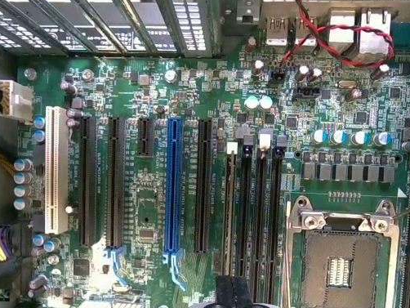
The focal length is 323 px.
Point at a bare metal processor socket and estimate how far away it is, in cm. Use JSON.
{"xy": [342, 268], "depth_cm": 21.9}
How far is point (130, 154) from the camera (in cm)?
22.3
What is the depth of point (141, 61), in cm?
21.8
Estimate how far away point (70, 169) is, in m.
0.225
